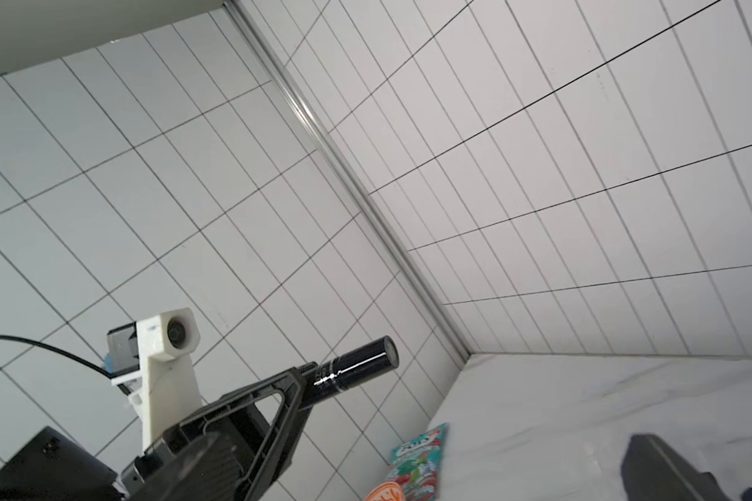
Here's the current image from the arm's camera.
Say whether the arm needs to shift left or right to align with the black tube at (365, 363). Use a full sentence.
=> Measured against the claw, the black tube at (365, 363) lies left.
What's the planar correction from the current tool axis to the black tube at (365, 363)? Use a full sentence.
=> The gripper should go 1.7 inches to the left and 4.2 inches down.
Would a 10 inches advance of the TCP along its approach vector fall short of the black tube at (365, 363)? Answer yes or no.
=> no
